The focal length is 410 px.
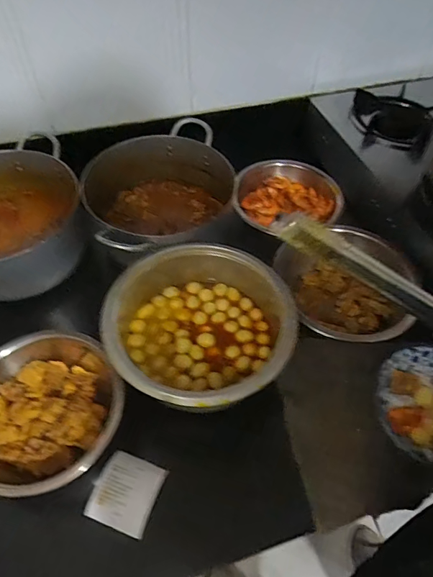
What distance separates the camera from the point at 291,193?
879 mm

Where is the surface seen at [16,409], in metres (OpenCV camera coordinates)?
(-0.289, 0.174, 0.596)

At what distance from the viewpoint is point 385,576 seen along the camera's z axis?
609 mm

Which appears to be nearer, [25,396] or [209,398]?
[209,398]

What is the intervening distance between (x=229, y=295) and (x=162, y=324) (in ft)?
0.411

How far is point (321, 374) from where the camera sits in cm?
68.0

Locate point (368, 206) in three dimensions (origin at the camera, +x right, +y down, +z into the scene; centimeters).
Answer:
(30.6, -16.4, 81.5)

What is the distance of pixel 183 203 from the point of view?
0.836 metres

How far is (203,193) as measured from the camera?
85.1cm

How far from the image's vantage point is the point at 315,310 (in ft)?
2.376

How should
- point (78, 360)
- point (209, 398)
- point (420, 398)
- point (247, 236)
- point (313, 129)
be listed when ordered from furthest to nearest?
point (313, 129), point (247, 236), point (78, 360), point (420, 398), point (209, 398)

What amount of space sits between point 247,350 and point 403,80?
0.872 metres

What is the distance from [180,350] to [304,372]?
0.215 meters

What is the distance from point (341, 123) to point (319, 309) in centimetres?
43.9

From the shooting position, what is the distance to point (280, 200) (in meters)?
0.860

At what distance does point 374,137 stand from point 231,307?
0.490 metres

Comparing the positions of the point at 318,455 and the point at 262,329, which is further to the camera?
the point at 262,329

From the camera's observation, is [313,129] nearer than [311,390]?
No

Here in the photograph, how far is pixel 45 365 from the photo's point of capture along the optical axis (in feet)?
2.032

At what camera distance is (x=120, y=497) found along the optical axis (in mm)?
556

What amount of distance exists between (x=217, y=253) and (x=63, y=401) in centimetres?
31.8

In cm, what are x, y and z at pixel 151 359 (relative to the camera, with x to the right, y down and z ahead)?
(-9.9, 10.8, 62.3)

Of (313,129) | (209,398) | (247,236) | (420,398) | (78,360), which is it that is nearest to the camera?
(209,398)
